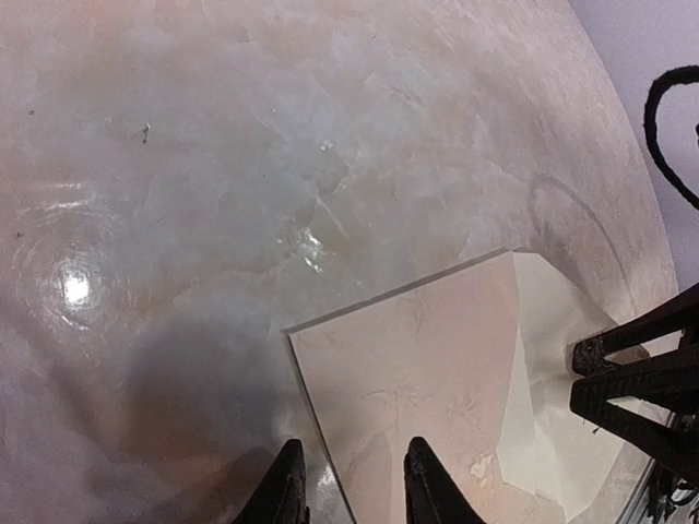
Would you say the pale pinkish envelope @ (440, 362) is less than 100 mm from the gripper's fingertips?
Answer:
yes
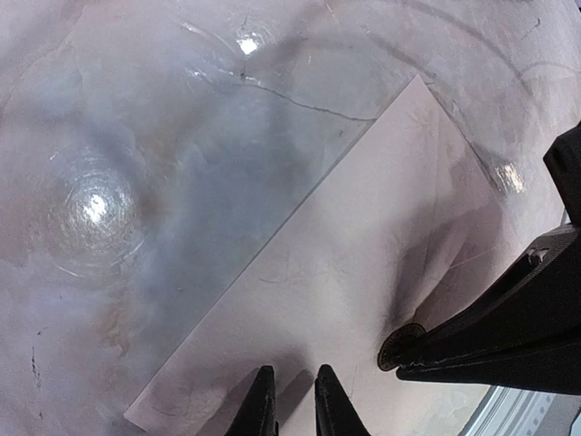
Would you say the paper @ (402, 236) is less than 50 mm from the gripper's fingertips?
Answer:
no
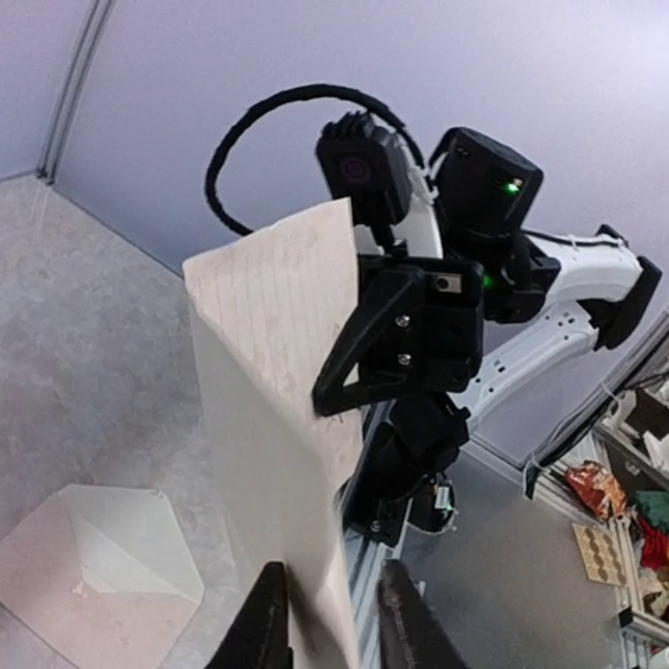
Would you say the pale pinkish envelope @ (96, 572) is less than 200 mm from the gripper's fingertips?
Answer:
no
